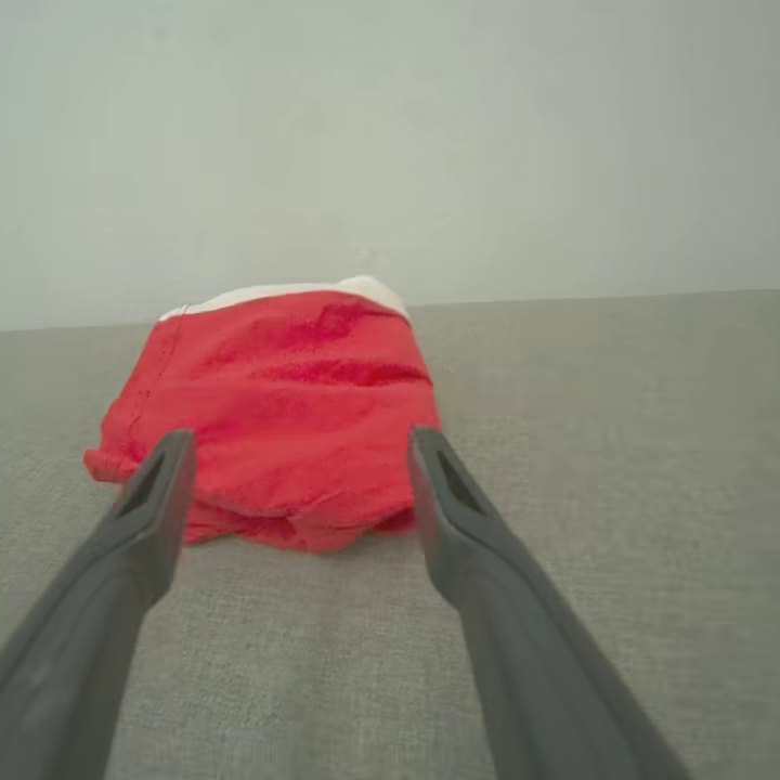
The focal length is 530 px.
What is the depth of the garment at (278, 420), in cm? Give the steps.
Real size ≈ 15.9 cm
Edges: (102, 438), (435, 405)
Size in pixels = √((435 - 102)² + (438 - 405)²) = 335 px
Depth = focal length × real size / size in pixels = 530 × 15.9 / 335 = 25.2 cm
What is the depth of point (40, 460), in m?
0.315
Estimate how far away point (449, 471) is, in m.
0.099
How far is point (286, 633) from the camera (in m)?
0.199
